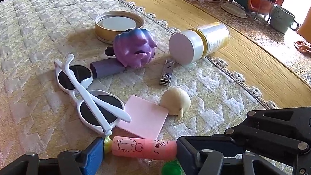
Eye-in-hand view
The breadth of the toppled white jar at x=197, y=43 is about 1.6 inches.
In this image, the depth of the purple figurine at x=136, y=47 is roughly 8.4 inches.
